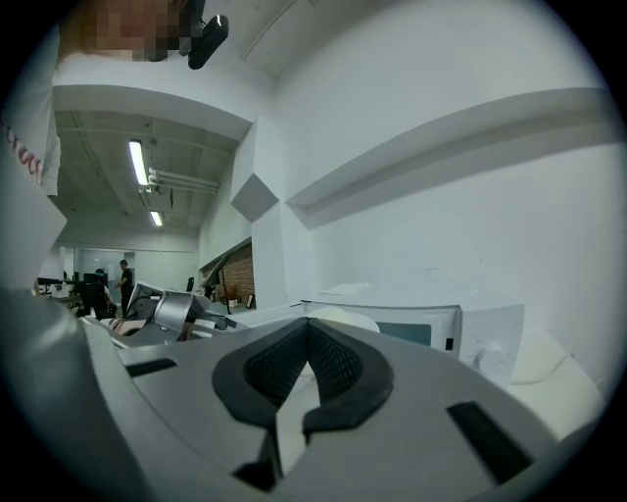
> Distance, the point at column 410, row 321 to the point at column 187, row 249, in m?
6.813 m or so.
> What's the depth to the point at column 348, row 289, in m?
Its depth is about 0.438 m.
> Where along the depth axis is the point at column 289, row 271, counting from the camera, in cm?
The depth is 74.5 cm.
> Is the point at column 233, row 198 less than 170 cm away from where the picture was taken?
yes
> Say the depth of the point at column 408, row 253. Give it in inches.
The depth is 20.0 in.
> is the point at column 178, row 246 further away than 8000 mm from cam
no
